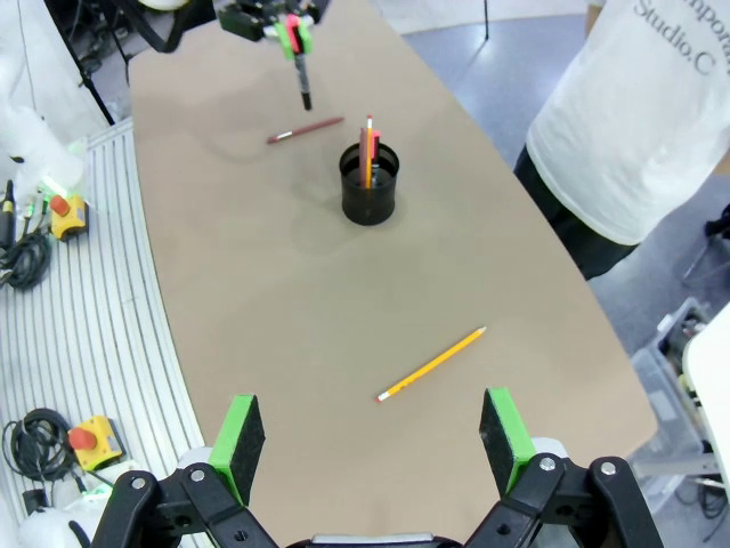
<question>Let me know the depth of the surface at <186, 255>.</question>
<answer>It's roughly 0.61 metres from the lens.</answer>
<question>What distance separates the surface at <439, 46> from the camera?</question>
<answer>The camera is 2.18 metres from the surface at <439, 46>.</answer>
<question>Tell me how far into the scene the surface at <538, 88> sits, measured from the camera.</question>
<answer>I'd say 2.05 metres.</answer>
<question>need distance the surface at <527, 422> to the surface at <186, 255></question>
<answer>They're about 0.56 metres apart.</answer>
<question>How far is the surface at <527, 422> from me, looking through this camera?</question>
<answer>I'd say 0.51 metres.</answer>
